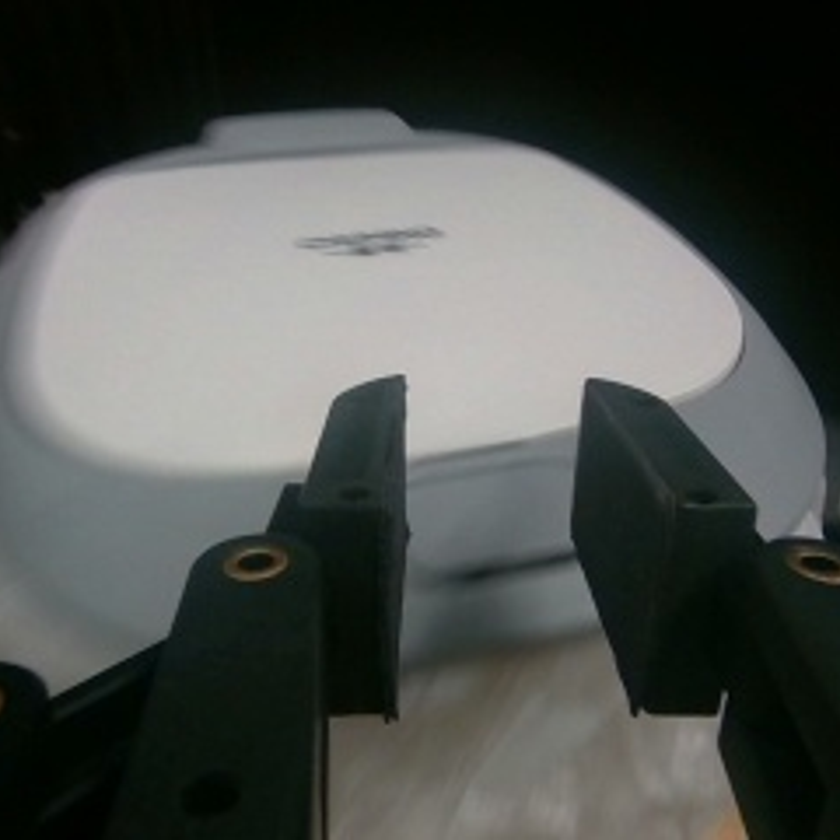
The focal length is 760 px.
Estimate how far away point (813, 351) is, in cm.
127.2
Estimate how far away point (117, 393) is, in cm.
14.8
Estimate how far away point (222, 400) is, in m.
0.147
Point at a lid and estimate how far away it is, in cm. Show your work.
Position in the image: (383, 299)
Endpoints: (13, 334), (718, 280)
Apparent size = √((718 − 13)² + (334 − 280)²) = 707 px
Actual size ≈ 16.6 cm
Depth = focal length × actual size ÷ apparent size = 760 × 16.6 ÷ 707 = 17.8 cm
